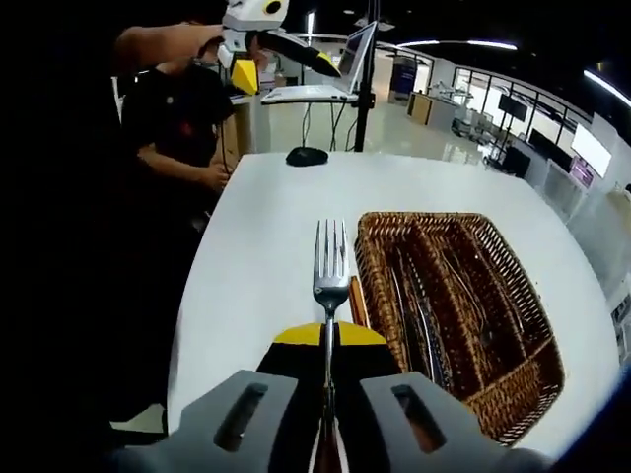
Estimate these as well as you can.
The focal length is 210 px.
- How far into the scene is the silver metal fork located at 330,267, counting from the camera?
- 0.151m.
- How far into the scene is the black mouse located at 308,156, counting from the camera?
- 0.475m.
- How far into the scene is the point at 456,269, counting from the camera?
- 0.270m.
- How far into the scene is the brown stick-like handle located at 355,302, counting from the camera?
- 0.236m.
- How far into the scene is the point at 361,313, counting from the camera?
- 0.224m.
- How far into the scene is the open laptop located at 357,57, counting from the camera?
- 0.441m.
